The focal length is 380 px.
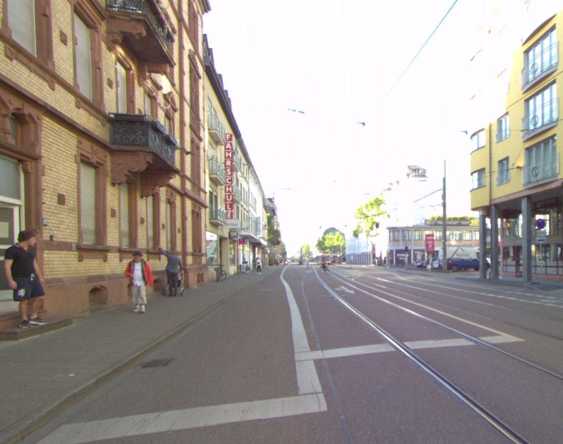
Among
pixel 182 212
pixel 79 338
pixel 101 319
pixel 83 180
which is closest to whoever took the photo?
pixel 79 338

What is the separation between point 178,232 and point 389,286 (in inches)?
442

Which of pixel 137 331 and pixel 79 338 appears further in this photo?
pixel 137 331

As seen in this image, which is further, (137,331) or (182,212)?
(182,212)

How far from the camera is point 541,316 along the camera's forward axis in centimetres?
858

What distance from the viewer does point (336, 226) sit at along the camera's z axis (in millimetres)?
47089

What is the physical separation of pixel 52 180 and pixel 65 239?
1.34m

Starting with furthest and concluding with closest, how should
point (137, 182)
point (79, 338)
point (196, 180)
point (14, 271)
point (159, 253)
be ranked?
point (196, 180), point (159, 253), point (137, 182), point (79, 338), point (14, 271)

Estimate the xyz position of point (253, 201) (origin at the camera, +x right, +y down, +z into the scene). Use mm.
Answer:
(-2972, -2598, 53348)

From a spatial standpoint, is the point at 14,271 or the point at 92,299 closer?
the point at 14,271

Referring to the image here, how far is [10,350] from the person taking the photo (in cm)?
745

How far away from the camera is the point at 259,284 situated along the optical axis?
27.2 meters

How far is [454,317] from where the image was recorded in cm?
925

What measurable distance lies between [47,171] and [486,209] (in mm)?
23705

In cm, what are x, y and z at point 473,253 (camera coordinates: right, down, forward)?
(1960, 304, 3478)

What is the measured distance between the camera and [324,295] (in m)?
16.7

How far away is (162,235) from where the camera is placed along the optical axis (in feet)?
55.0

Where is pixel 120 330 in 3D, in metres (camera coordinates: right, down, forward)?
(-3.44, 2.50, 9.45)

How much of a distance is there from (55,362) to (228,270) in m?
26.4

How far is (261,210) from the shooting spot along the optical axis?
6664 centimetres

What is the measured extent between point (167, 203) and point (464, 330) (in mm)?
13860

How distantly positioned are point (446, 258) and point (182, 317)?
29.6 metres

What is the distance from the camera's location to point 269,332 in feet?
29.3
